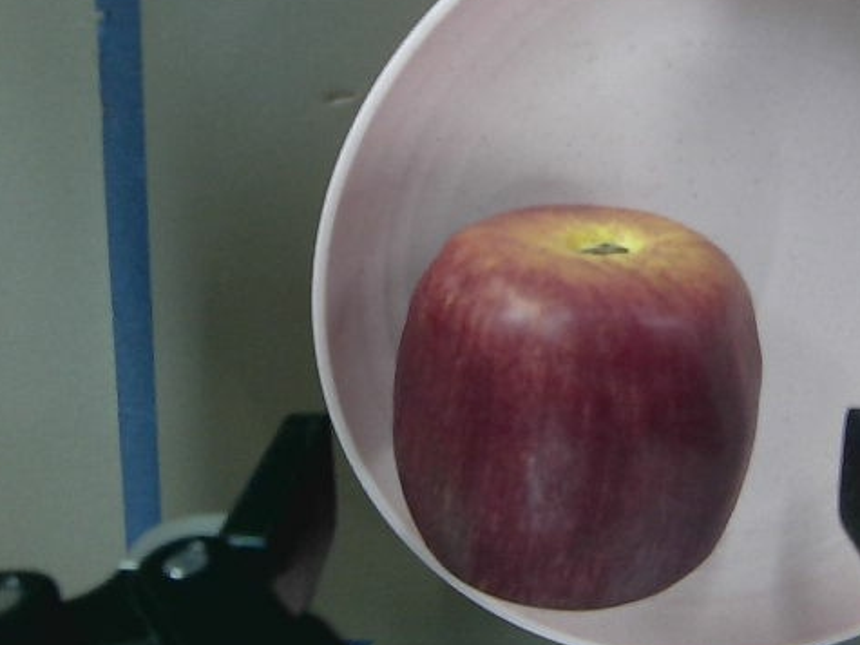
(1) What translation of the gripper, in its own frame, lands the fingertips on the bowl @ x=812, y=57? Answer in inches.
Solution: 2.1 inches right / 2.7 inches up / 2.2 inches forward
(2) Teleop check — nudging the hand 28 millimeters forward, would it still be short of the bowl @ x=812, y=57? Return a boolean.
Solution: true
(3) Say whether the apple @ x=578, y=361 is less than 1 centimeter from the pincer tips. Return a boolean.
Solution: false
